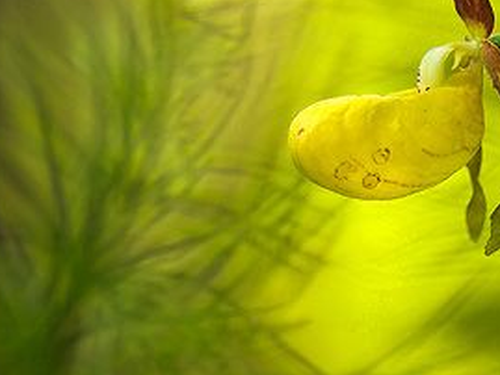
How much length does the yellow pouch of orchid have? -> 3.4 cm.
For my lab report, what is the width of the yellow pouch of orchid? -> 1.8 cm.
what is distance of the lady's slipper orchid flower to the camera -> 42.8 cm.
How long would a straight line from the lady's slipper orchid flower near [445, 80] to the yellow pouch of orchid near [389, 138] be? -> 1.5 cm.
